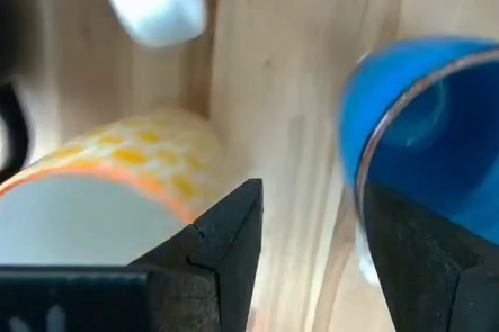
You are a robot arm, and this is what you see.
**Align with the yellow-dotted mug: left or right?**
Left

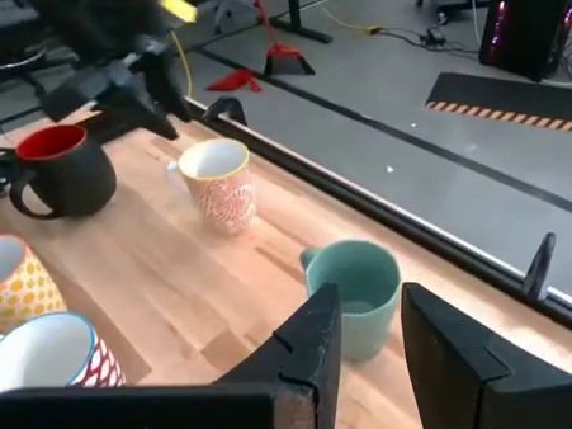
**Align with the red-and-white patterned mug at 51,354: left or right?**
Left

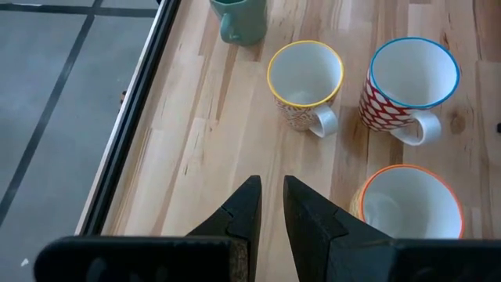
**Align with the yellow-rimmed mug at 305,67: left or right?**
Right

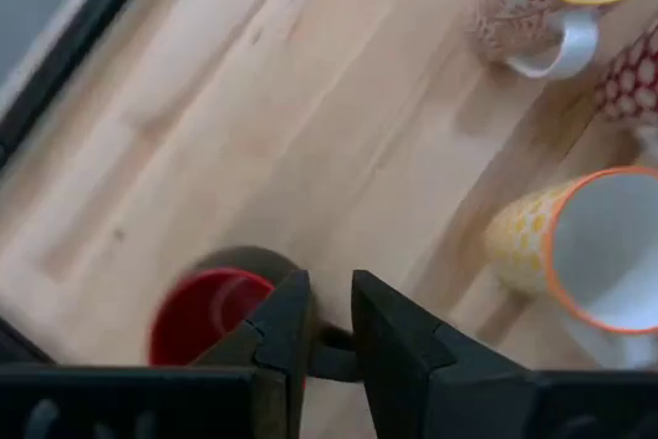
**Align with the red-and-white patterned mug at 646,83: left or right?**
Right

